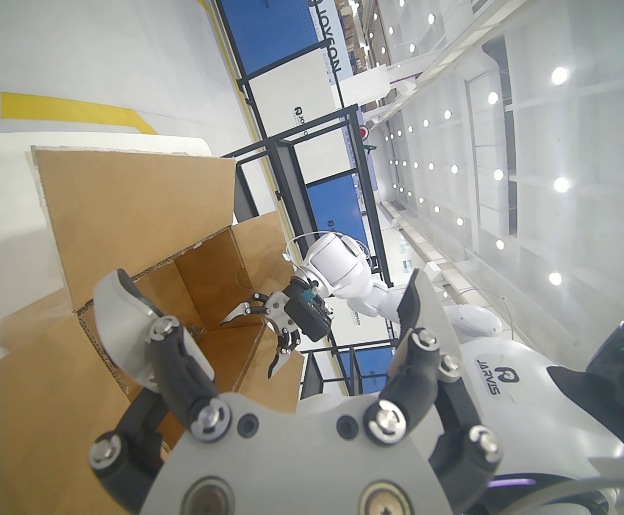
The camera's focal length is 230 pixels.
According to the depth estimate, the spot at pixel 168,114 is 150 centimeters from the camera.
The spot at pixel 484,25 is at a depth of 287 centimeters.
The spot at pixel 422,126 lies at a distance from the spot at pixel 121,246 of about 672 centimeters.
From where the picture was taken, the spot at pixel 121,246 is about 21 centimeters away.
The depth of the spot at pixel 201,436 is 5 centimeters.
